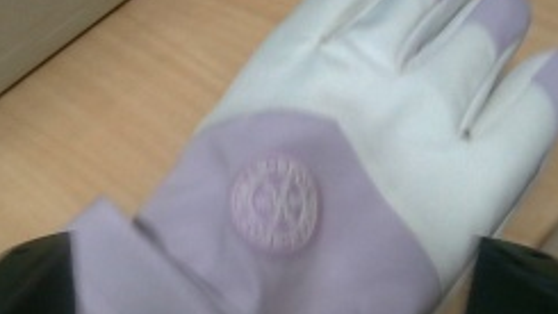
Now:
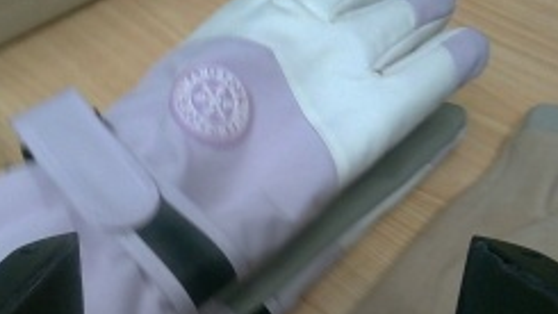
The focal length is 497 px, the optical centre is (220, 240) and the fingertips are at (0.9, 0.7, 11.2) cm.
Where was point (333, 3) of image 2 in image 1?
[396, 44]
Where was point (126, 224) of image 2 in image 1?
out of view
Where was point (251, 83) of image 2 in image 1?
[317, 166]
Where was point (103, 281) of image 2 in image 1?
out of view
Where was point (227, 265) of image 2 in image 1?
out of view
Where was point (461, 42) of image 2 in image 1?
[555, 72]
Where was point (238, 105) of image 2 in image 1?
[306, 200]
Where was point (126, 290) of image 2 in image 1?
out of view
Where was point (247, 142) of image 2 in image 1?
[319, 242]
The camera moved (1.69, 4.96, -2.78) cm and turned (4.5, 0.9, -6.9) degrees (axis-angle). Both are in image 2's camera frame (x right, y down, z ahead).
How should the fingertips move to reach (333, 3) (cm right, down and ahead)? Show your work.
In image 1: (396, 44)
Lens distortion: small
Without the rotation = (396, 44) rotated by (-4.5, -0.9, 6.9) degrees = (402, 110)
Disparity in y = 110 - 3 = 107 px
Pixels from centre = 110 - 240 = -130 px
Depth = (focal length * move down - pixels from centre * move ahead) / disparity = (497 * 4.96 - (-130) * (-2.78)) / 107 = (2465.12 - 361.4) / 107 = 2103.72 / 107 = 19.7 cm
Right of the camera = (x - centre x) * depth / focal length = (333 - 220) * 19.7 / 497 = 4.5 cm
Down from the camera = (y - centre y) * depth / focal length = (3 - 240) * 19.7 / 497 = -9.4 cm
From the fingertips = (right, down, depth) - fingertips = (4.5, -9.4, 19.7) - (0.9, 0.7, 11.2) = (3.6, -10.1, 8.5) cm
Is that point where the fingertips would close? no
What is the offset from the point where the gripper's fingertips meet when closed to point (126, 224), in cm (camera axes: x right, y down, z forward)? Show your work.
In image 1: out of view, so can't triangulate
Depth ~ 14.7 cm
Right of the camera = (x - centre x) * depth / focal length = (126 - 220) * 14.7 / 497 = -2.8 cm
Down from the camera = (y - centre y) * depth / focal length = (224 - 240) * 14.7 / 497 = -0.5 cm
From the fingertips = (right, down, depth) - fingertips = (-2.8, -0.5, 14.7) - (0.9, 0.7, 11.2) = (-3.7, -1.2, 3.5) cm
Is that point where the fingertips would close? no
